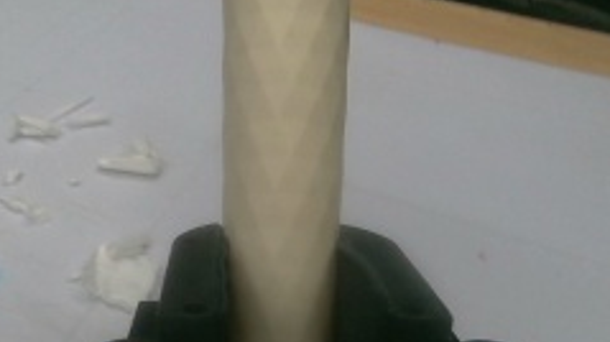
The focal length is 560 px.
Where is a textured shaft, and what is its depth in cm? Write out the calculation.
Location: (282, 302)
Edges: (227, 220), (339, 220)
Apparent span = 339 − 227 = 112 px
True span ≈ 1.8 cm
Distance = focal length × true span ÷ apparent span = 560 × 1.8 ÷ 112 = 9.0 cm
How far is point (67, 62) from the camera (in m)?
0.33
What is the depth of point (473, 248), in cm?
23.8
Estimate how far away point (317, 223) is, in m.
0.09
